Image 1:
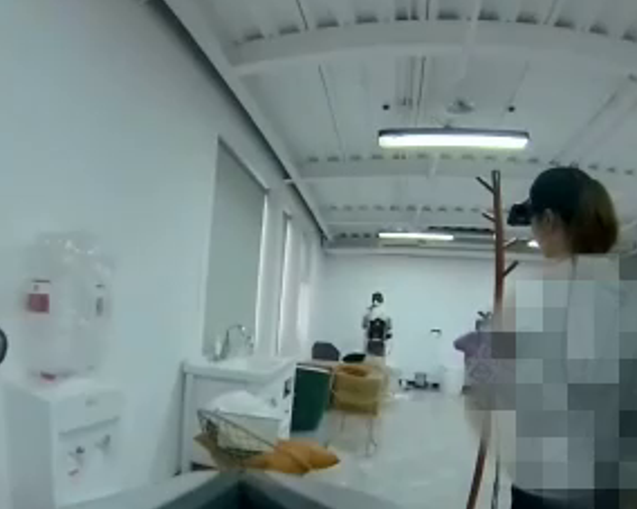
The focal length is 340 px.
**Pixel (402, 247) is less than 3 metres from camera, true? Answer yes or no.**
No

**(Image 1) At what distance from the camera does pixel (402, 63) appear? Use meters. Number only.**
2.39

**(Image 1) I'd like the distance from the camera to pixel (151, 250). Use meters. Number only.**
1.57

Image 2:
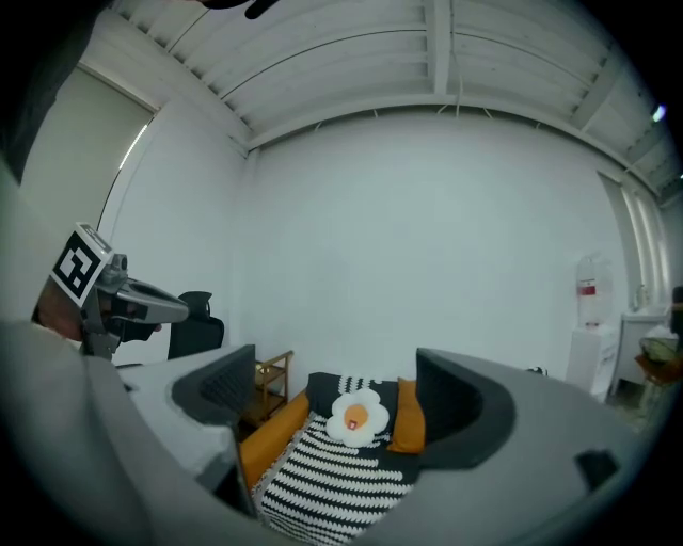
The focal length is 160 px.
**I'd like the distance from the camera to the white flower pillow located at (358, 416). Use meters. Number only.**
0.66

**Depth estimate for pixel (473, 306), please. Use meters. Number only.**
0.72

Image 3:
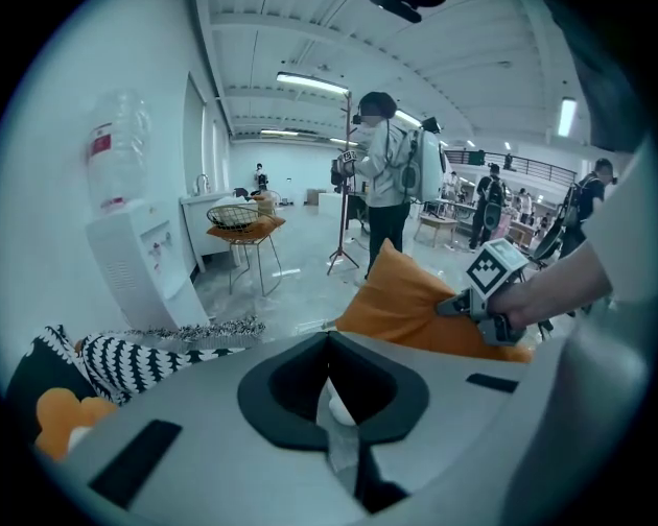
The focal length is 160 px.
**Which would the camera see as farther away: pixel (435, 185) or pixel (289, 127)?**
pixel (289, 127)

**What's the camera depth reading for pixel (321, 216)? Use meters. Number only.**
4.18

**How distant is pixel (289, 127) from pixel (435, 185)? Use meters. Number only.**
5.53

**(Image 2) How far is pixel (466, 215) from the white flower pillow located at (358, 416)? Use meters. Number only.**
1.29

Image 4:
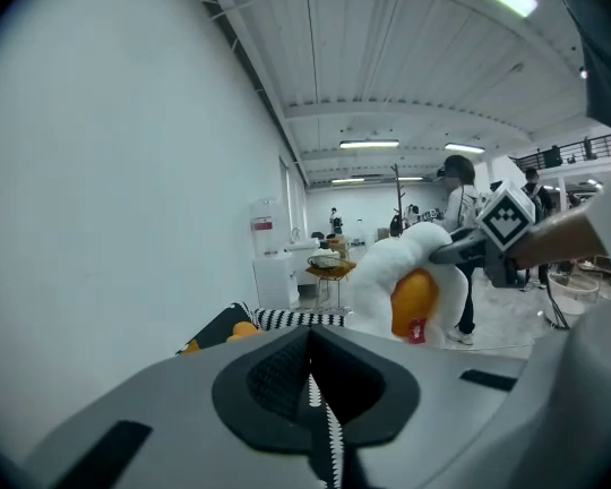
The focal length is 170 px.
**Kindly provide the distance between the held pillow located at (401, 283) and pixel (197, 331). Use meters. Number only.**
0.81

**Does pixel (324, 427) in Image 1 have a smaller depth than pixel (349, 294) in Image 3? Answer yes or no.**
No

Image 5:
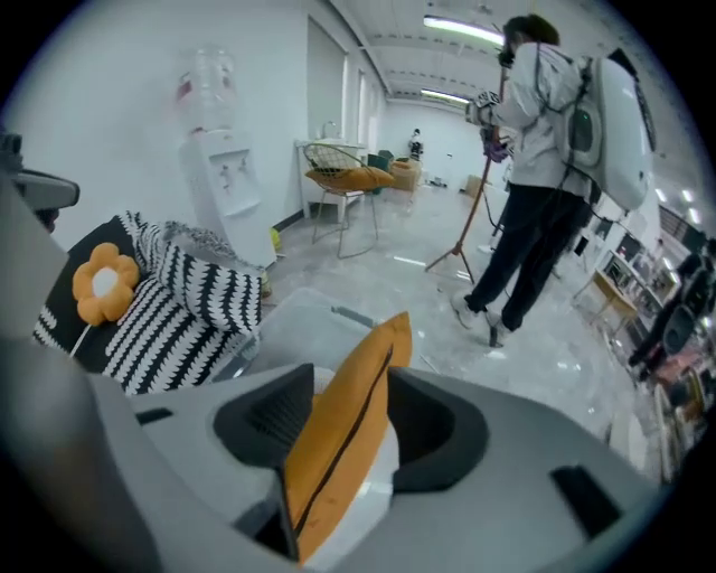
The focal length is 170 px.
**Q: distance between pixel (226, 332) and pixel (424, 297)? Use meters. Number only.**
1.02

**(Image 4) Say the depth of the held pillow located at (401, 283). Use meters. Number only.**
0.28

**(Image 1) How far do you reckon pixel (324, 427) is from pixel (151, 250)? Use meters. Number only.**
2.66

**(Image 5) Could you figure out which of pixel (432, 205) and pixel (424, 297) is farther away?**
pixel (432, 205)

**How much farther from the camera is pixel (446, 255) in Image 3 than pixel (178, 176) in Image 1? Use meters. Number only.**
0.46

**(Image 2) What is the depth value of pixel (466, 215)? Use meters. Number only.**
0.79

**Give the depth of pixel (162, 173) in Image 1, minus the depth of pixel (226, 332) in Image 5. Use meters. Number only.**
1.27

